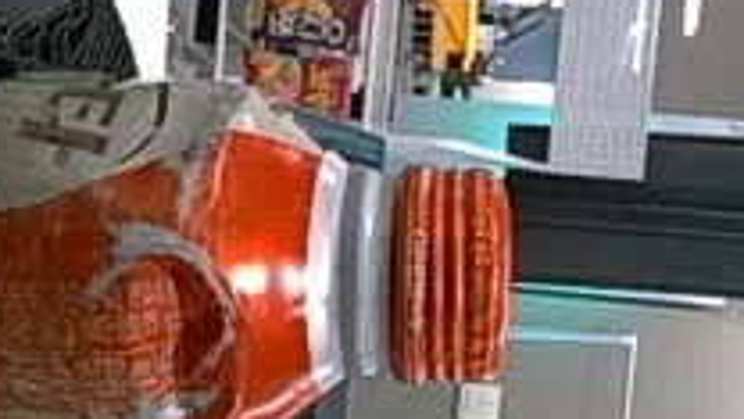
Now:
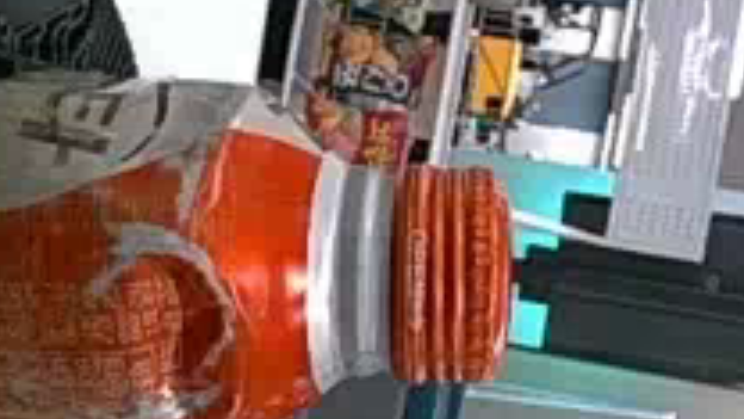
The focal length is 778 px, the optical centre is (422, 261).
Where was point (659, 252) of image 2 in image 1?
[601, 174]
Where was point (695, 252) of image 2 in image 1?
[635, 171]
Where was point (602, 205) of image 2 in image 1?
[543, 134]
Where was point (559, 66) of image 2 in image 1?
[518, 18]
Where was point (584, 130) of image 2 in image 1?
[546, 80]
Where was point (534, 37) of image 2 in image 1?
out of view
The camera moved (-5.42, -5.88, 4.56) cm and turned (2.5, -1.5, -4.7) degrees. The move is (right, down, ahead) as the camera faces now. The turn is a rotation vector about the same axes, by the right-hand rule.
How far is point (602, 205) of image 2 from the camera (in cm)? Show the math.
In image 1: (543, 134)
Lens distortion: small
With the camera's turn undone = (543, 134) rotated by (-2.5, 1.5, 4.7) degrees = (572, 179)
Parallax in x = 572 − 602 = -30 px
Pixels from centre = 572 − 422 = 150 px
Depth = (focal length × move right − pixels from centre × move ahead) / parallax = (778 × (-5.42) − 150 × 4.56) / (-30) = (-4216.76 − 684) / (-30) = -4900.76 / (-30) = 163.4 cm
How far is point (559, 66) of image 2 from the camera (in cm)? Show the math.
In image 1: (518, 18)
Lens distortion: small
With the camera's turn undone = (518, 18) rotated by (-2.5, 1.5, 4.7) degrees = (555, 63)
Parallax in x = 555 − 559 = -4 px, too small to triangulate
Estimated depth ≈ 866.9 cm
